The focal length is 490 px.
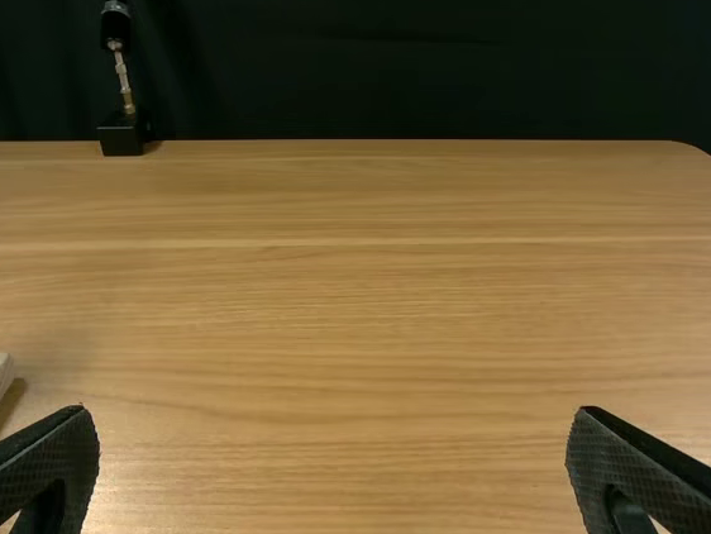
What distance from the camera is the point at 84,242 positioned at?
404mm

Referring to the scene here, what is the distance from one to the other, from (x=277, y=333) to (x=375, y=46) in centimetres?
47.6

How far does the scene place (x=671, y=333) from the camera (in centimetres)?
34.1

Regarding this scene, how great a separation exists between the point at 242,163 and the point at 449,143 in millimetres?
251

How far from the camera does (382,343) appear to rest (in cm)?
32.4

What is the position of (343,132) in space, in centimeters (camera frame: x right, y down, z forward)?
(-1.8, -19.8, 71.6)

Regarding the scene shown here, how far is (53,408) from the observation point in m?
0.270

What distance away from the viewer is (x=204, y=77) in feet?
2.183

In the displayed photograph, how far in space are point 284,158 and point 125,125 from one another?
7.22 inches

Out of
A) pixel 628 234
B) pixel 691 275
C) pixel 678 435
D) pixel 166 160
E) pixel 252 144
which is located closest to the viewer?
pixel 678 435

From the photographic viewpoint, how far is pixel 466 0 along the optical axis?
623 millimetres

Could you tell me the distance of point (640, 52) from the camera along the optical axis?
2.179ft

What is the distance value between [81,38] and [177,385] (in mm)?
558

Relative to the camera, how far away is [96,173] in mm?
511

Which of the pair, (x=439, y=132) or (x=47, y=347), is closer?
(x=47, y=347)

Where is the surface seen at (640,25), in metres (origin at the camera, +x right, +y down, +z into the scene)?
(0.372, -0.315, 0.645)

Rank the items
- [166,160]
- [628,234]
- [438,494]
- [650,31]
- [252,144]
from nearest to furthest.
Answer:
[438,494] → [628,234] → [166,160] → [252,144] → [650,31]

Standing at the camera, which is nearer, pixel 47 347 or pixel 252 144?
pixel 47 347

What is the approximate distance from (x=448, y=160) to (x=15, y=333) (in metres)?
0.446

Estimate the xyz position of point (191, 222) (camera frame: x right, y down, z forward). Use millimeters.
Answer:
(-148, -41, 436)

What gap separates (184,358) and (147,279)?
95 mm

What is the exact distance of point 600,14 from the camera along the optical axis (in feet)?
2.089

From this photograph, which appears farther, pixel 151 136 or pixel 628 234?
pixel 151 136
